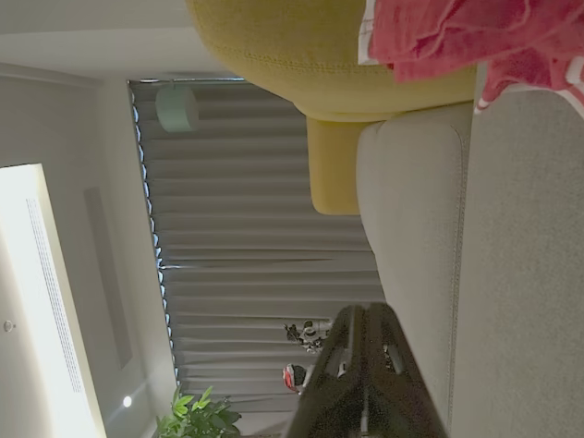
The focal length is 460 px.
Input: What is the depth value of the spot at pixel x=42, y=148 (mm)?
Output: Approximately 3309 mm.
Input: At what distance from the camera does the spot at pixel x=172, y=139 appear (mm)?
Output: Approximately 4019 mm.
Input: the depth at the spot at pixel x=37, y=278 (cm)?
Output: Its depth is about 317 cm.
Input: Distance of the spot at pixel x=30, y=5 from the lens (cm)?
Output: I'd estimate 192 cm.
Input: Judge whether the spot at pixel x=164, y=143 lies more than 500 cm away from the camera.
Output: No
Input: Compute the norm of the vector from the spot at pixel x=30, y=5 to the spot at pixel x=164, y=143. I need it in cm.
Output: Around 212 cm.
